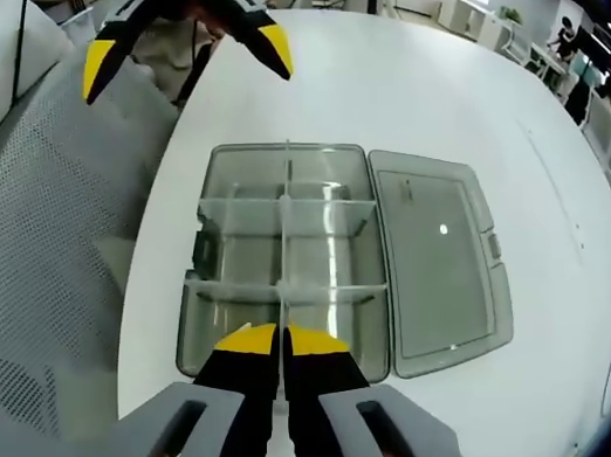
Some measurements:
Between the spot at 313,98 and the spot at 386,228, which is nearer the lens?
The spot at 386,228.
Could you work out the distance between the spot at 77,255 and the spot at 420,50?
About 0.657 m.
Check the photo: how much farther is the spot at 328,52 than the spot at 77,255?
About 0.198 m.
